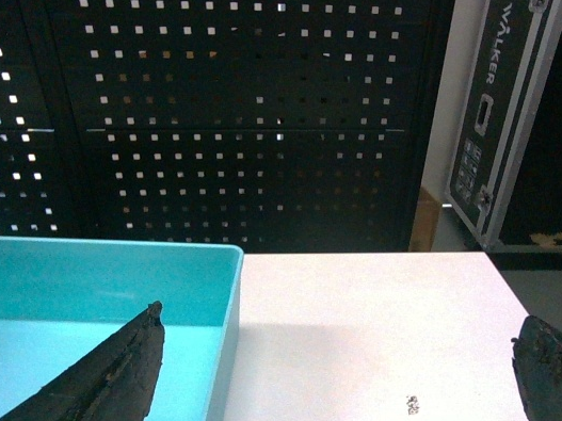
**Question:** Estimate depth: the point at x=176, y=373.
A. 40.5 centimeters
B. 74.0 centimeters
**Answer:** A

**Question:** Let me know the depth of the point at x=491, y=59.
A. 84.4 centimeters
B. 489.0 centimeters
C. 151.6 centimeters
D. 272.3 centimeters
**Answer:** C

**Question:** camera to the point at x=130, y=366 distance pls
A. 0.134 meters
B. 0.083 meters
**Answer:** B

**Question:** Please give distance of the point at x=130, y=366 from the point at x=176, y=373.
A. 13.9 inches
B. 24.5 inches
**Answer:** A

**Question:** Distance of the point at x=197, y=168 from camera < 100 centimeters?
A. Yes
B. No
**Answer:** A

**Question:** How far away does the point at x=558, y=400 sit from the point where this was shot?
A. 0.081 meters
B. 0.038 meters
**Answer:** A

